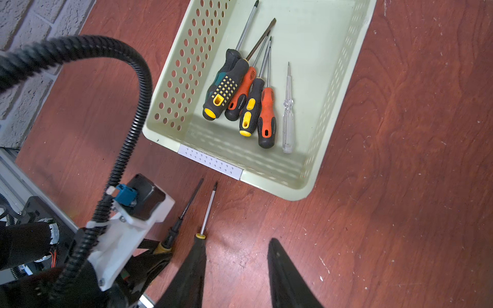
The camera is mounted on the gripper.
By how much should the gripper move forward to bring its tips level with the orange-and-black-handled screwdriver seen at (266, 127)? 16.2 centimeters or so.
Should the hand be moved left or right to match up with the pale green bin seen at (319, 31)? Right, no doubt.
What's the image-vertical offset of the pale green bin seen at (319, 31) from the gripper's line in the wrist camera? Move 12.4 centimeters up.
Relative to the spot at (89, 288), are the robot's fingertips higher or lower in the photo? In the photo, the robot's fingertips appear higher than the spot at (89, 288).
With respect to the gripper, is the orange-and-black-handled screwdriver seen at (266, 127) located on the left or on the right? I'm going with right.
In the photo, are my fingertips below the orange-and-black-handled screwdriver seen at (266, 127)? Yes.
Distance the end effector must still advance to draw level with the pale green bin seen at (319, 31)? That'd be 24.9 centimeters.
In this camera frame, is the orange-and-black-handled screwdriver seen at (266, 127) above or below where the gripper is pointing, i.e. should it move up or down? In the picture, up.
